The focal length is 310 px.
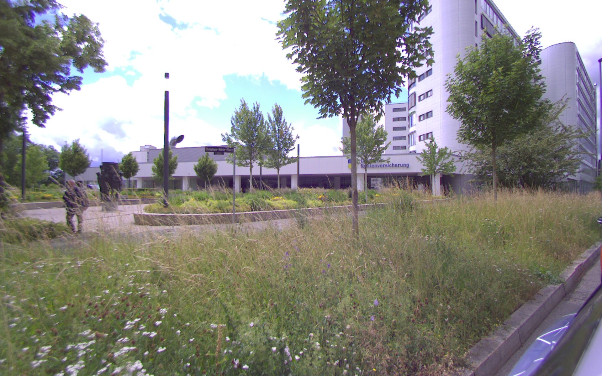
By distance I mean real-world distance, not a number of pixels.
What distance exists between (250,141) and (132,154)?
24.7 meters

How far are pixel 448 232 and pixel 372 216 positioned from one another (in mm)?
2110

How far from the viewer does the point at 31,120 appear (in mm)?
10993

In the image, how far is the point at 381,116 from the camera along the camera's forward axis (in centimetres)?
582

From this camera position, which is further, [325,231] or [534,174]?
[534,174]

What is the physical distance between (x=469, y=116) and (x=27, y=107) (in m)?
16.4

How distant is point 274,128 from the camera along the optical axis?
22.5m

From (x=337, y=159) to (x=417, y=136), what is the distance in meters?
17.9

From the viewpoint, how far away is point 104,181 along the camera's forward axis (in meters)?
21.9

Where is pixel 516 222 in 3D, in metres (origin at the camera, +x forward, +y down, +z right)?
(6.55, 0.78, 4.61)

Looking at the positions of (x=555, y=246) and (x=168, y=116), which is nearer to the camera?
(x=555, y=246)

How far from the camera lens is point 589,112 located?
76758 mm

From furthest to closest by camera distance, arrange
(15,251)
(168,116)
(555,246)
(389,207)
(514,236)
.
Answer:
(168,116) > (389,207) > (514,236) > (555,246) > (15,251)

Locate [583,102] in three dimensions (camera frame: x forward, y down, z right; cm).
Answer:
(6851, -1738, 6307)

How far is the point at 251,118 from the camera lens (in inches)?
775

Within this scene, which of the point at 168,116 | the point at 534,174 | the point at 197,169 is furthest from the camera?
the point at 197,169

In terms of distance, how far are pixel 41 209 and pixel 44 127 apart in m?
15.0

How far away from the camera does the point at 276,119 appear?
2336 cm

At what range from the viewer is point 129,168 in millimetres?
36750

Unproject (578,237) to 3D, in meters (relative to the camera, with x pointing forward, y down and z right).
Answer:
(7.05, 1.16, 6.36)

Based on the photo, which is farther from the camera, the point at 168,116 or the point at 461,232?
the point at 168,116

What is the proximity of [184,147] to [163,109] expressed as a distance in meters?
52.1

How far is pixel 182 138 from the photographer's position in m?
66.5
